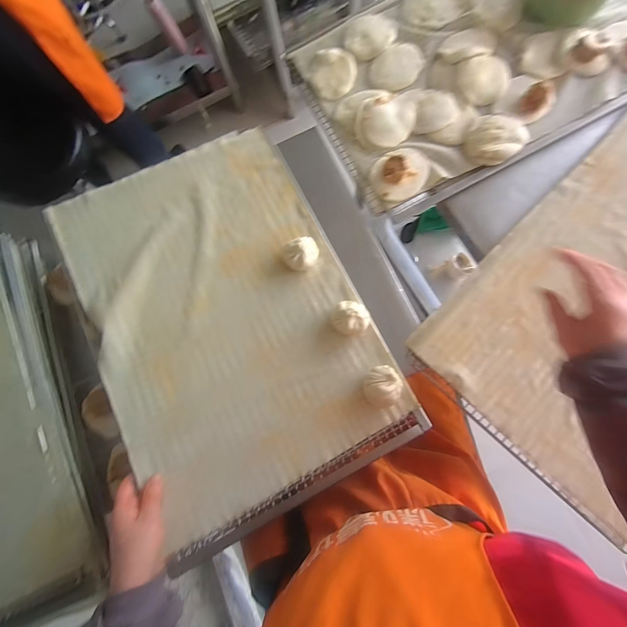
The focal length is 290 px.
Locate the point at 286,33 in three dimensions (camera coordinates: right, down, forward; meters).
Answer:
(-0.119, -1.243, 1.286)

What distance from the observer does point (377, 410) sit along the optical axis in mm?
428

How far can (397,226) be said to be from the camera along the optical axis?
1.089 meters

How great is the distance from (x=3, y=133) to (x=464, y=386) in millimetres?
1150

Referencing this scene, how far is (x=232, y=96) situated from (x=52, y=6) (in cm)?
80.5

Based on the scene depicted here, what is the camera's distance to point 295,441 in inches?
16.33

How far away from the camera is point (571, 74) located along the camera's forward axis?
506 mm

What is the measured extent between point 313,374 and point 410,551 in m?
0.237

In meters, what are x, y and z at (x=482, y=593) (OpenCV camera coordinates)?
(0.122, 0.201, 0.208)

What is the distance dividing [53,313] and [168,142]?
1.182 meters

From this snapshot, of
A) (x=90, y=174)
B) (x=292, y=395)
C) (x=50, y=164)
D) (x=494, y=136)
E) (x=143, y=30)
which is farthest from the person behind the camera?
(x=143, y=30)

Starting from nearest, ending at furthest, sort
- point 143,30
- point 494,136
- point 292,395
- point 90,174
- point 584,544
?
point 292,395
point 494,136
point 584,544
point 90,174
point 143,30

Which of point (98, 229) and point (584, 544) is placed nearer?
point (98, 229)

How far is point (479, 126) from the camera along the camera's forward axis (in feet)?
1.615

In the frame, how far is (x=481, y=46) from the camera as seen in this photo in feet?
1.687

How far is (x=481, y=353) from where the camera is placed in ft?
1.463

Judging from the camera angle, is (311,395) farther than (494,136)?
No

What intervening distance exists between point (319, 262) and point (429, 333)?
8.39 inches

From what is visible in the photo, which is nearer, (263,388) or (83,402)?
(263,388)

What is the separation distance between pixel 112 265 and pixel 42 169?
1.914ft

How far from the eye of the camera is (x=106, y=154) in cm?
102.9

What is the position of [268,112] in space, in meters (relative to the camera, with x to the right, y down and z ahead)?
(-0.220, -0.988, 1.423)

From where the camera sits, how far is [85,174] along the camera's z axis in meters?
0.904
